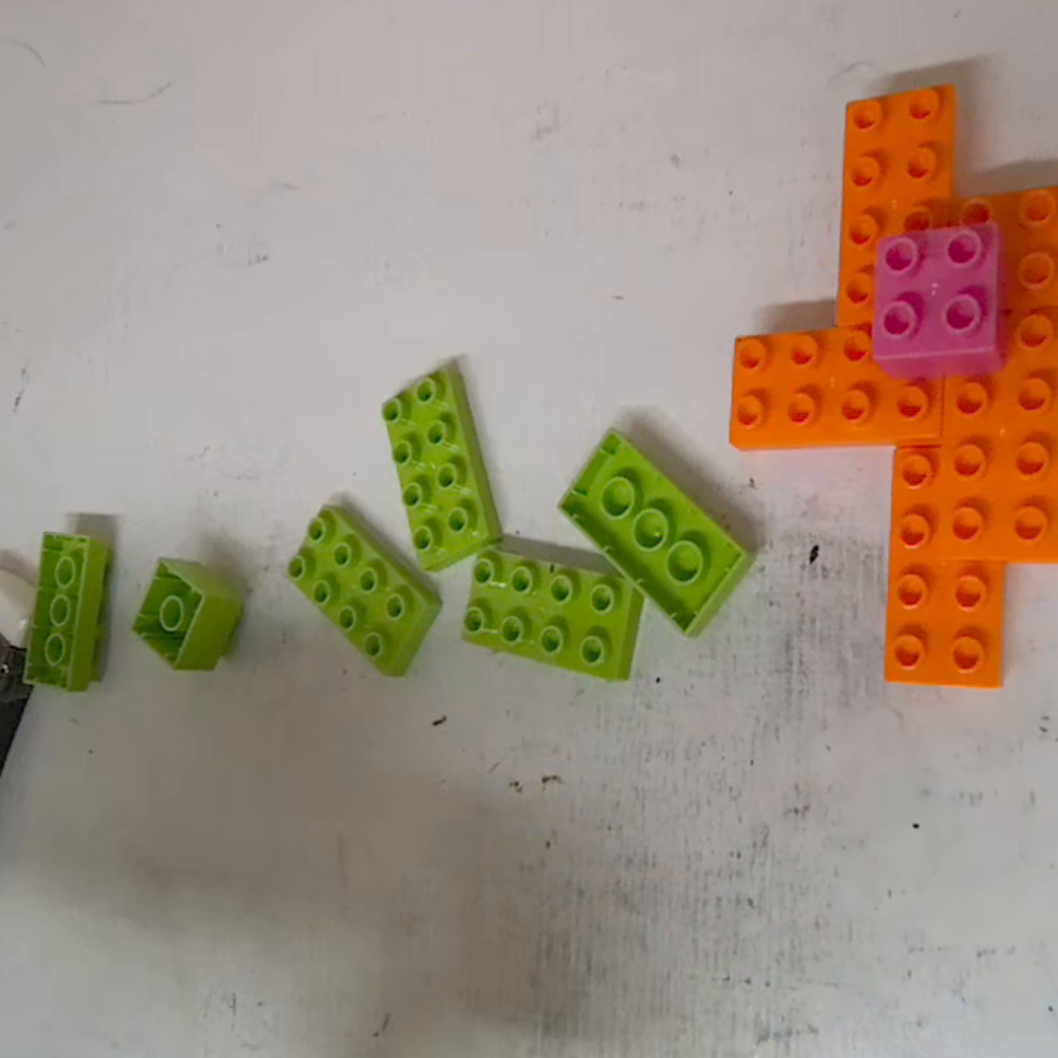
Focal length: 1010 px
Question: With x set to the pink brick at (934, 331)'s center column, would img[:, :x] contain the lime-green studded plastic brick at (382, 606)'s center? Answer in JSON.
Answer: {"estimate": "yes"}

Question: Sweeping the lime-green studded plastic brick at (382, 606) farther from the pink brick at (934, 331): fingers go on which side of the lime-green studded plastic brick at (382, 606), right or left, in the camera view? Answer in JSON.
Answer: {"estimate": "right"}

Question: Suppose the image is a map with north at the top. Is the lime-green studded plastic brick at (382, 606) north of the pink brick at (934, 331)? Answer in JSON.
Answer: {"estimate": "no"}

